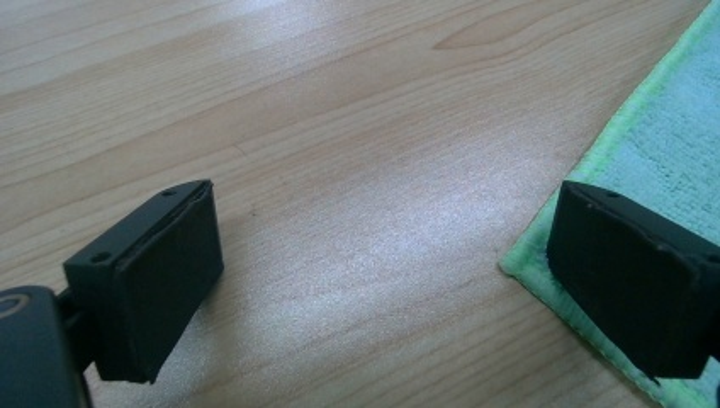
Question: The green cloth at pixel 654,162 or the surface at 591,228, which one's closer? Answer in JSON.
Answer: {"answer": "surface at 591,228"}

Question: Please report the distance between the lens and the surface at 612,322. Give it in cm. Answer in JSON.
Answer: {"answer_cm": 7.3}

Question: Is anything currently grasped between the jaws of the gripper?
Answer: No, the jaws are open and nothing is held between them.

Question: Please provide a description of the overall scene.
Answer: The photo shows a light wood-grain surface viewed from just above, with light reflecting off its middle. Two black gripper fingers extend into view from the left and right, and a light green fabric with a brighter green border lies along the right side.

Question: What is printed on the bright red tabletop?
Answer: The tabletop is light brown wood grain, with no visible print.

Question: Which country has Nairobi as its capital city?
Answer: Kenya

